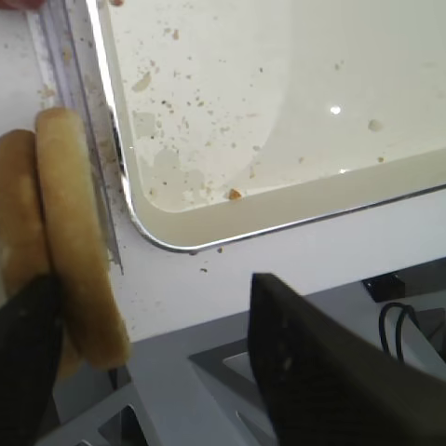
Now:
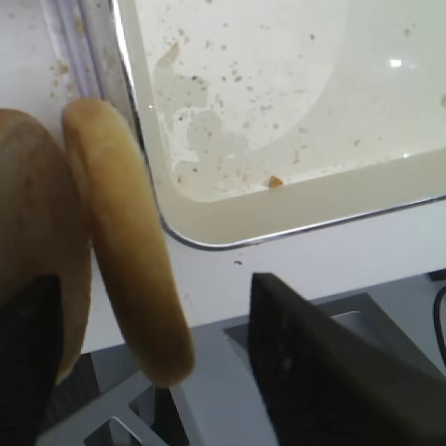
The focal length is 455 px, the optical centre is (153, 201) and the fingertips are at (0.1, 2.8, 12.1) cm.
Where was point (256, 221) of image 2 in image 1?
[218, 227]
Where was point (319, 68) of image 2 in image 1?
[268, 96]
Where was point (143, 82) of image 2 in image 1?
[120, 105]
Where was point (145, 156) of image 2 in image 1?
[123, 168]
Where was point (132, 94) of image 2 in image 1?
[113, 118]
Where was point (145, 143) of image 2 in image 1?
[123, 159]
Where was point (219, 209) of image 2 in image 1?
[186, 218]
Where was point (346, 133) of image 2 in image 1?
[293, 152]
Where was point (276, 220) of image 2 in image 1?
[235, 226]
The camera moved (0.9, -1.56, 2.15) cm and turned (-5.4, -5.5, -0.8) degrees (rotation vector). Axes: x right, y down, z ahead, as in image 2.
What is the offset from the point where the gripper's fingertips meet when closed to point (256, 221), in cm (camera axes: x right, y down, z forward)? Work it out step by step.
In image 1: (218, 227)
Lens distortion: small
Without the rotation = (218, 227) rotated by (5.4, 5.5, 0.8) degrees = (263, 185)
Parallax in y = 185 - 221 = -36 px
Pixels from centre = 185 - 201 = -16 px
Depth = (focal length · move down - pixels from centre · move ahead) / parallax = (455 · (-1.56) - (-16) · 2.15) / (-36) = (-709.8 - (-34.4)) / (-36) = -675.4 / (-36) = 18.8 cm
Right of the camera = (x - centre x) · depth / focal length = (256 - 153) · 18.8 / 455 = 4.3 cm
Down from the camera = (y - centre y) · depth / focal length = (221 - 201) · 18.8 / 455 = 0.8 cm
From the fingertips = (right, down, depth) - fingertips = (4.3, 0.8, 18.8) - (0.1, 2.8, 12.1) = (4.2, -2.0, 6.7) cm
Between the fingers? no
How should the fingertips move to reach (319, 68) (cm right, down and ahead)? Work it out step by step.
In image 1: (268, 96)
Lens distortion: small
Without the rotation = (268, 96) rotated by (5.4, 5.5, 0.8) degrees = (322, 48)
Parallax in y = 48 - 68 = -20 px
Pixels from centre = 48 - 201 = -153 px
Depth = (focal length · move down - pixels from centre · move ahead) / parallax = (455 · (-1.56) - (-153) · 2.15) / (-20) = (-709.8 - (-328.95)) / (-20) = -380.85 / (-20) = 19.0 cm
Right of the camera = (x - centre x) · depth / focal length = (319 - 153) · 19.0 / 455 = 6.9 cm
Down from the camera = (y - centre y) · depth / focal length = (68 - 201) · 19.0 / 455 = -5.6 cm
From the fingertips = (right, down, depth) - fingertips = (6.9, -5.6, 19.0) - (0.1, 2.8, 12.1) = (6.8, -8.4, 6.9) cm
Between the fingers? no
